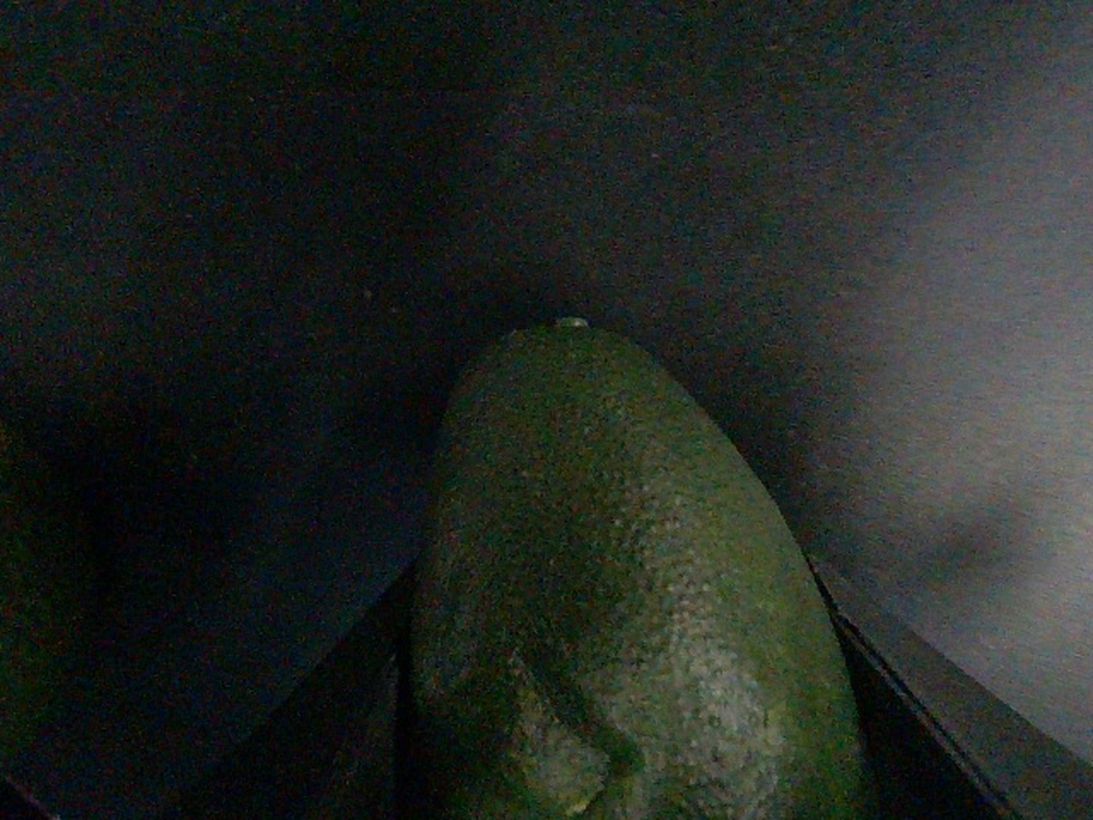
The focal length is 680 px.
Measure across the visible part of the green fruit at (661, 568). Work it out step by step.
True span ≈ 4.4 cm
Edges: (419, 571), (807, 567)
Apparent span = √((807 - 419)² + (571 - 567)²) = 388 px
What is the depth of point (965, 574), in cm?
11.0
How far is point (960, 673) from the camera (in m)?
0.070
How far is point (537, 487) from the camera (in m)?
0.068
